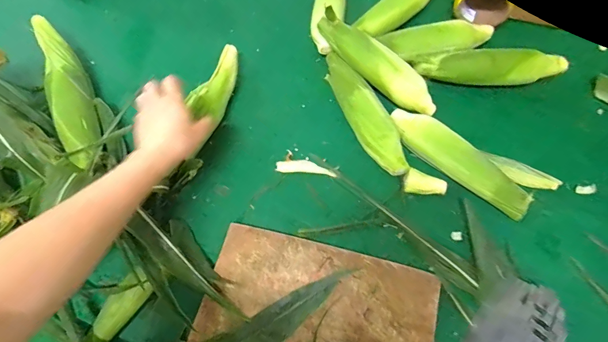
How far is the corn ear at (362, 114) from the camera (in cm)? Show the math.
Edge pixels: (332, 53), (400, 175)
Real span ~ 22.3 cm
Apparent span = sqrt((400 - 332)**2 + (175 - 53)**2) = 140 px
Focal length ~ 360 px
Distance from the camera = focal length * real span / apparent span = 360 * 22.3 / 140 = 57.3 cm
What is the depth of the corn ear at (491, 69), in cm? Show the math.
Edge pixels: (413, 66), (569, 66)
Real span ~ 25.6 cm
Apparent span = 569 - 413 = 156 px
Distance from the camera = focal length * real span / apparent span = 360 * 25.6 / 156 = 59.1 cm
